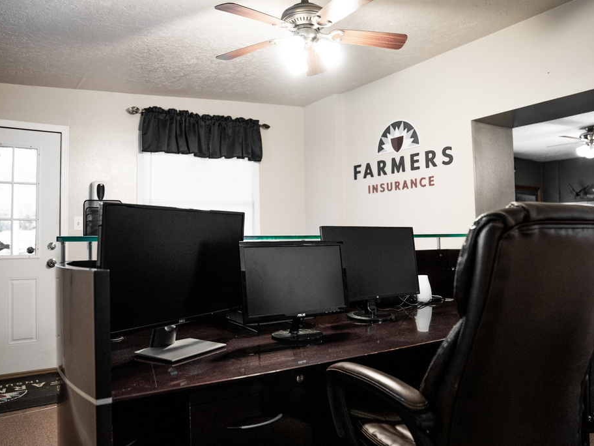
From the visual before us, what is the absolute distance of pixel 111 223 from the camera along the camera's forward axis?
1175 mm

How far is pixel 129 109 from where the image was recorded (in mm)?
4273

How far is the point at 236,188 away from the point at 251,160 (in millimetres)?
359

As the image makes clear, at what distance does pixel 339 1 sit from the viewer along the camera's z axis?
222cm

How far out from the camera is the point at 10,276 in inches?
146

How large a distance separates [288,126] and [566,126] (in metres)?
3.80

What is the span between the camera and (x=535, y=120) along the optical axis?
3529mm

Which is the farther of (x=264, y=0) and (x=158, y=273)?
(x=264, y=0)

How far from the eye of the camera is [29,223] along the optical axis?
3.85 metres

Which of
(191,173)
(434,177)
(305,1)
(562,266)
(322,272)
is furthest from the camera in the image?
(191,173)

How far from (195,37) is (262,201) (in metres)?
2.08

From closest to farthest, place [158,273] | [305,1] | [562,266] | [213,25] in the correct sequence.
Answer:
[562,266]
[158,273]
[305,1]
[213,25]

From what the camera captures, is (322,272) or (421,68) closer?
(322,272)

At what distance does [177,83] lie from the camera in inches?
161

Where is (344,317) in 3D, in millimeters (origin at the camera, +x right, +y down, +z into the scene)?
(228, 455, 2046)

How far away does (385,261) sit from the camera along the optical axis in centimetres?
207

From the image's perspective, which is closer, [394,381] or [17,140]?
[394,381]

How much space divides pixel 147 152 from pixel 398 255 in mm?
3155

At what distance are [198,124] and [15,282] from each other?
2.28 m

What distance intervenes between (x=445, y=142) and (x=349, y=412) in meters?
2.89

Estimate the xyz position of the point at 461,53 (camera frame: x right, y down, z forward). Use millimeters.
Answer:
(1369, -1407, 3532)

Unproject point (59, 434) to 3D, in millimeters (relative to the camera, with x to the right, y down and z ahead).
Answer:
(-768, 684, 1366)

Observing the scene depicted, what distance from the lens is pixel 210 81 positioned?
4.09 metres
